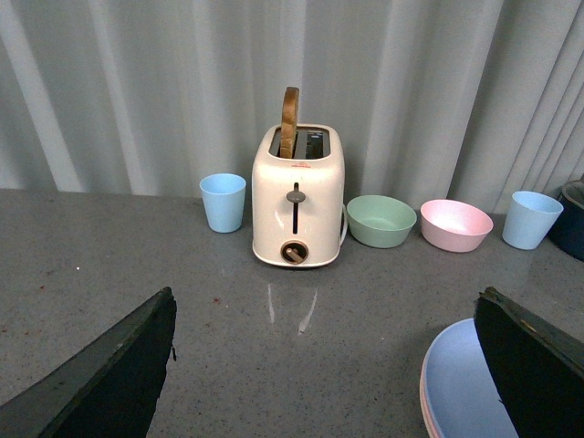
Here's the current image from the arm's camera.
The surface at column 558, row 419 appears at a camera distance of 7 cm.
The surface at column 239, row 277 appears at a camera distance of 55 cm.
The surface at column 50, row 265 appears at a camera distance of 56 cm.
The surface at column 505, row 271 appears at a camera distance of 58 cm.
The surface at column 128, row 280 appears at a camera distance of 53 cm.
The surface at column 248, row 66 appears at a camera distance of 63 cm.
